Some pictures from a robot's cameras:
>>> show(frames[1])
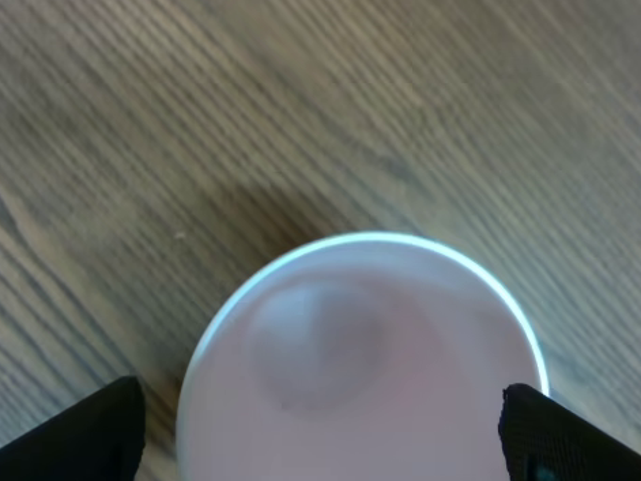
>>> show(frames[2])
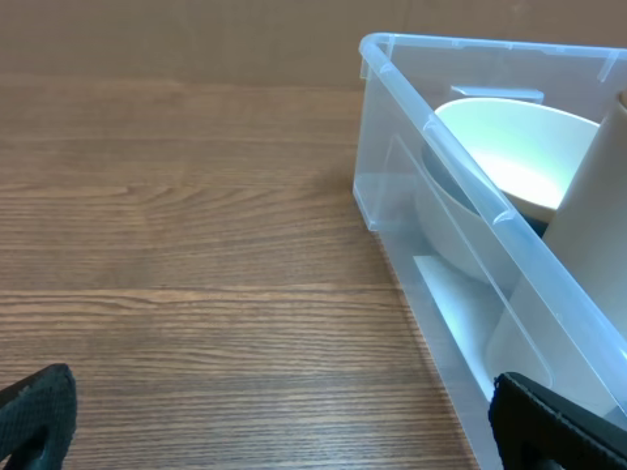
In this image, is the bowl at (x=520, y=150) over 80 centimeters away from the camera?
No.
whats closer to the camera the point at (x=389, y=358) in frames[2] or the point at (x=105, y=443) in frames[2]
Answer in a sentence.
For the point at (x=389, y=358) in frames[2] versus the point at (x=105, y=443) in frames[2], closer to the camera is the point at (x=105, y=443) in frames[2].
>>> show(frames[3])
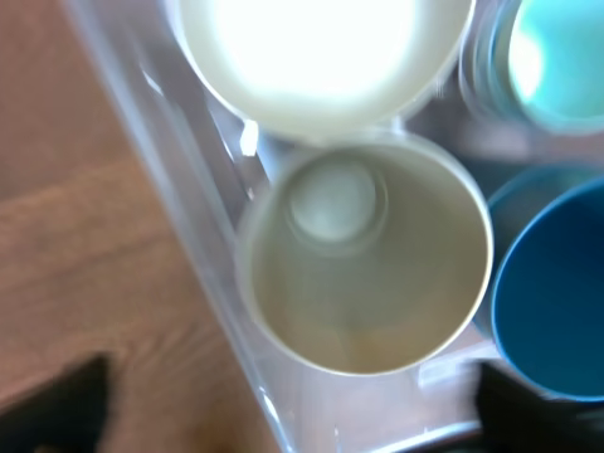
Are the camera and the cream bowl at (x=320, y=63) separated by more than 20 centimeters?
Yes.
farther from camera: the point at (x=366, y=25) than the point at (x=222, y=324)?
No.
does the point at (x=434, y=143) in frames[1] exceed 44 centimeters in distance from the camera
No.
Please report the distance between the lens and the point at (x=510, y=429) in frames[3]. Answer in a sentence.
The range from the camera to the point at (x=510, y=429) in frames[3] is 7.4 centimeters.
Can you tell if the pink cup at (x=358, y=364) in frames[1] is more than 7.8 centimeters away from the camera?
Yes.
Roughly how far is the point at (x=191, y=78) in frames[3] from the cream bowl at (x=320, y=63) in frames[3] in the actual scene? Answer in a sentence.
The distance from the point at (x=191, y=78) in frames[3] to the cream bowl at (x=320, y=63) in frames[3] is 10.6 centimeters.
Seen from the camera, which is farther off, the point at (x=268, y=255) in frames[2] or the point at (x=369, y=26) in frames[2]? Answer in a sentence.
Looking at the point at (x=268, y=255) in frames[2] and the point at (x=369, y=26) in frames[2], the one further back is the point at (x=369, y=26) in frames[2].
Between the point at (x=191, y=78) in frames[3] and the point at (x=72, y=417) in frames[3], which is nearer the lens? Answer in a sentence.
Of the point at (x=72, y=417) in frames[3] and the point at (x=191, y=78) in frames[3], nearest the camera position is the point at (x=72, y=417) in frames[3].
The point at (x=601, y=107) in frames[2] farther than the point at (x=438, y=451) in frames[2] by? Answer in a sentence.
Taking the point at (x=438, y=451) in frames[2] as the reference, the point at (x=601, y=107) in frames[2] is farther away by 18.2 centimeters.
